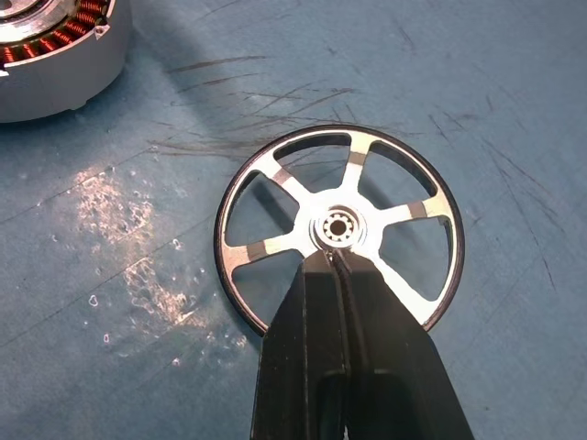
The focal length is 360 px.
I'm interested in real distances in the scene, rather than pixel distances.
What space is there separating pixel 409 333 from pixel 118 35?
0.140 meters

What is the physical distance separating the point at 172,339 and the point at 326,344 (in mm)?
83

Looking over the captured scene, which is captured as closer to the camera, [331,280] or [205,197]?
[331,280]

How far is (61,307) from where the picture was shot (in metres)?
0.123

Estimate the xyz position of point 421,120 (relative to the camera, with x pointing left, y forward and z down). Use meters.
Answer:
(-0.071, 0.188, -0.052)

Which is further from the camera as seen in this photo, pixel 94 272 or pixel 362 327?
pixel 94 272

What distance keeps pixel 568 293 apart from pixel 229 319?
165mm

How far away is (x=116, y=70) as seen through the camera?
13.9 cm

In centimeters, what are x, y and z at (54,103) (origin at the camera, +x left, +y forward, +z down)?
(8.2, 12.6, -4.1)

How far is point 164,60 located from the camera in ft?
0.534

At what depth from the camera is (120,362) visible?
0.122 m

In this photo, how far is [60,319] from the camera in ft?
0.399

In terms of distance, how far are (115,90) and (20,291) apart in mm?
86

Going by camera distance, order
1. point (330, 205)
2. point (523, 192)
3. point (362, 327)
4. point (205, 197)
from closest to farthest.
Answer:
1. point (362, 327)
2. point (330, 205)
3. point (205, 197)
4. point (523, 192)

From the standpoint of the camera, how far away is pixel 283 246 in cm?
12.1

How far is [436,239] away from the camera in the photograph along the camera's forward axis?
0.547ft

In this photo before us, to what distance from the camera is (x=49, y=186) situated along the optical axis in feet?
0.436

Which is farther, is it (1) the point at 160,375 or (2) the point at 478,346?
(2) the point at 478,346

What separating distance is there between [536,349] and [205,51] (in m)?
0.205

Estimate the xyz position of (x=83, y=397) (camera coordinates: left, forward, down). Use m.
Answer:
(0.066, 0.117, 0.058)

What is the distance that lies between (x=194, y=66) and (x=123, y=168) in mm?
60

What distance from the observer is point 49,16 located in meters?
0.126

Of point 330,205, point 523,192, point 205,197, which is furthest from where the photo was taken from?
point 523,192
